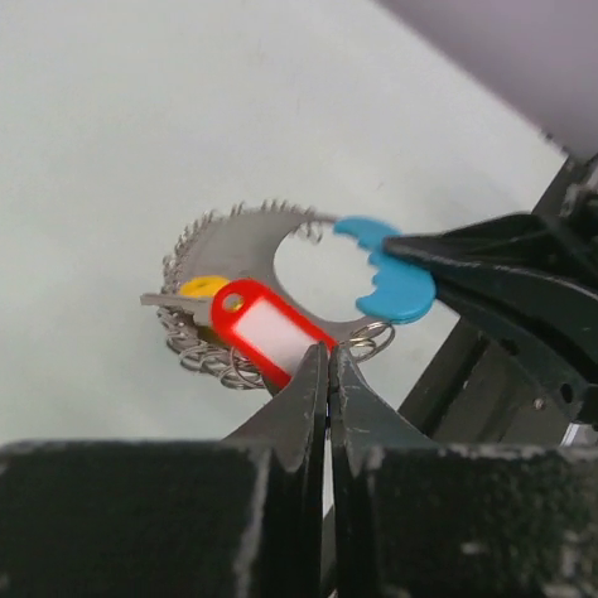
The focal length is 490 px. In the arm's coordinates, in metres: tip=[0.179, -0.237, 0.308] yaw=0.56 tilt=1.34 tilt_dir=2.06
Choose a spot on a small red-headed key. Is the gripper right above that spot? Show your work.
Small red-headed key: pixel (255, 321)
Spot straight below the gripper: (231, 469)
Offset right in the image ≈ -0.022 m (measured parallel to the ground, though from here the point appears right of the landing spot)
Offset up in the image ≈ 0.012 m
Image right, in the arm's axes = (cos(yaw), sin(yaw)) = (cos(0.56), sin(0.56)) = (0.847, 0.531)
Image up, in the arm's axes = (-sin(yaw), cos(yaw)) = (-0.531, 0.847)
Move = offset right * image right + offset up * image up = -0.022 * (0.847, 0.531) + 0.012 * (-0.531, 0.847) = (-0.025, -0.002) m
Goal = tip + move = (0.179, -0.237) + (-0.025, -0.002) = (0.154, -0.239) m
Length of the move = sqrt((-0.025)^2 + (-0.002)^2) = 0.025 m
Lined up (within 0.02 m)? 0.025 >= 0.02, so no
